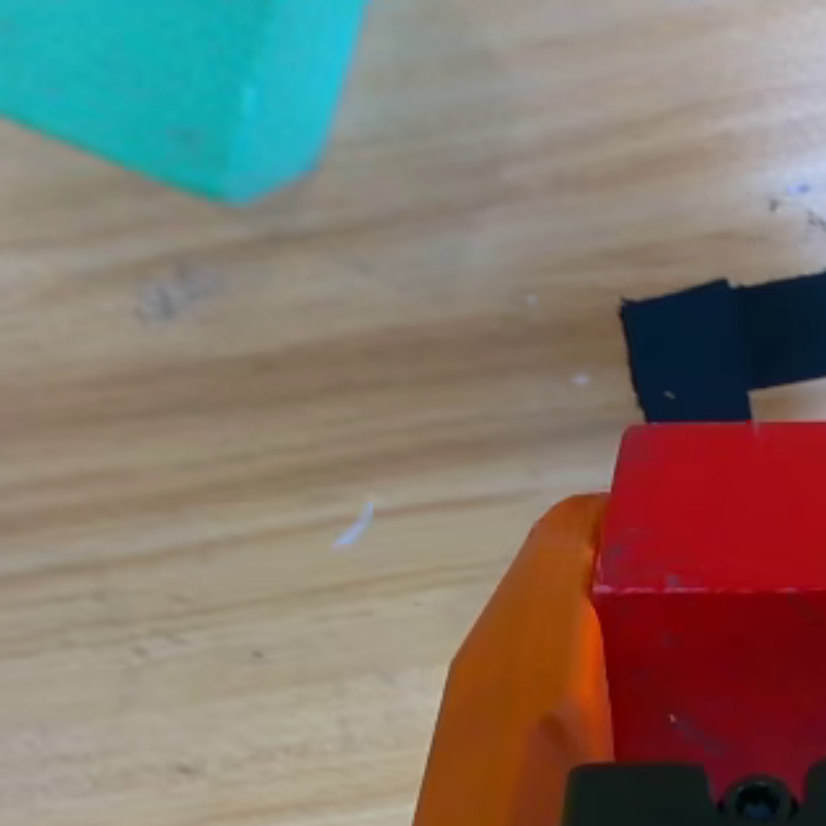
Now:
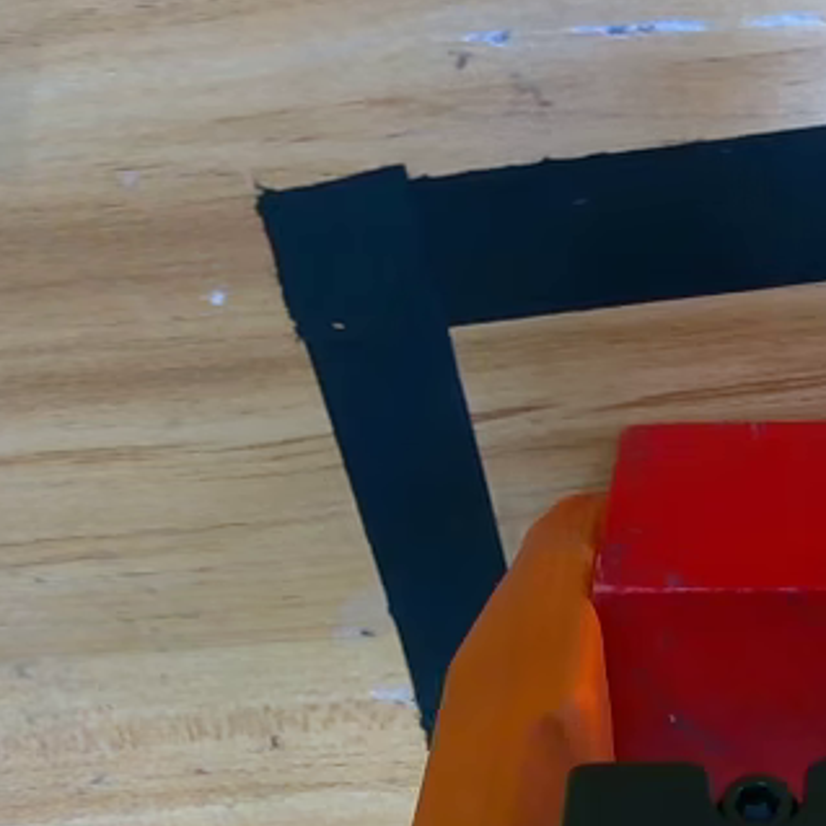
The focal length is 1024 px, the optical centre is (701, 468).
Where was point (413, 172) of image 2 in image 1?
[733, 283]
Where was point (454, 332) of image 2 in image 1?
[751, 395]
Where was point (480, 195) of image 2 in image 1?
[779, 297]
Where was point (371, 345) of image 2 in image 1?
[691, 408]
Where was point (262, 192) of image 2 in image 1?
[625, 303]
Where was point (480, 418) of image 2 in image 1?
hidden
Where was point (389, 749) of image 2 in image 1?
hidden
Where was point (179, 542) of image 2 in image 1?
hidden
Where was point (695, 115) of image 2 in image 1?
out of view
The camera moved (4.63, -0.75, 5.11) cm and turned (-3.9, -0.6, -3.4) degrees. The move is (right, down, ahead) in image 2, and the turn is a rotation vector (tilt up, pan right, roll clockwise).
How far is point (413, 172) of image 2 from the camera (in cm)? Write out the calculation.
In image 1: (733, 283)
Lens distortion: small
Corrected for the turn = (733, 283) rotated by (3.9, 0.6, 3.4) degrees = (757, 213)
Parallax in x = 757 - 413 = 344 px
Pixels from centre = 757 - 701 = 56 px
Depth = (focal length * move right - pixels from centre * move ahead) / parallax = (1024 * 4.63 - 56 * 5.11) / 344 = (4741.12 - 286.16) / 344 = 4454.96 / 344 = 13.0 cm
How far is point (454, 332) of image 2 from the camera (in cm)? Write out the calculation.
In image 1: (751, 395)
Lens distortion: small
Corrected for the turn = (751, 395) rotated by (3.9, 0.6, 3.4) degrees = (769, 328)
Parallax in x = 769 - 454 = 315 px
Pixels from centre = 769 - 701 = 68 px
Depth = (focal length * move right - pixels from centre * move ahead) / parallax = (1024 * 4.63 - 68 * 5.11) / 315 = (4741.12 - 347.48) / 315 = 4393.64 / 315 = 13.9 cm
